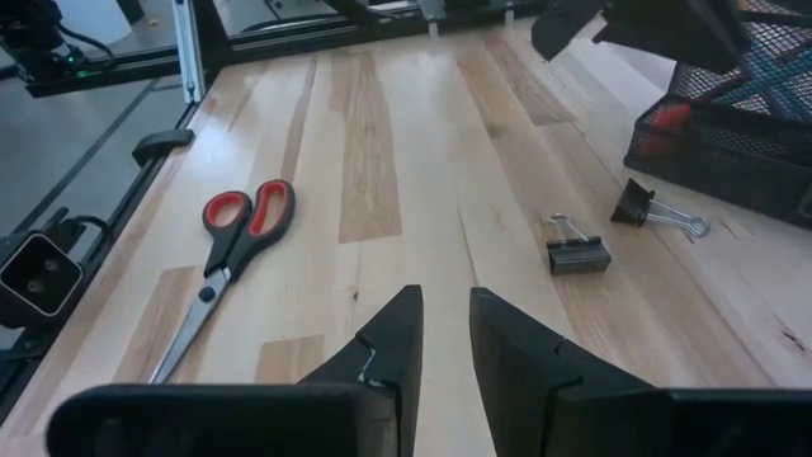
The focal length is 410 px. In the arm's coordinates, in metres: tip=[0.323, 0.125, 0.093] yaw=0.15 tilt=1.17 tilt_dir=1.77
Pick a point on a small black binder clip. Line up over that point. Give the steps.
Small black binder clip: at (579, 255)
Going straight down, the gripper lands at: (457, 449)
Offset right in the picture ≈ 0.082 m
Offset up in the picture ≈ 0.104 m
Picture right, in the arm's axes = (cos(yaw), sin(yaw)) = (cos(0.15), sin(0.15)) = (0.989, 0.149)
Picture up, in the arm's axes = (-sin(yaw), cos(yaw)) = (-0.149, 0.989)
Move = offset right × picture right + offset up × picture up = 0.082 × (0.989, 0.149) + 0.104 × (-0.149, 0.989) = (0.066, 0.115) m
Target = tip + move = (0.323, 0.125) + (0.066, 0.115) = (0.389, 0.240) m
Length of the move = √(0.066² + 0.115²) = 0.133 m
Lined up before the move (within 0.02 m)? 0.133 ≥ 0.02, so no
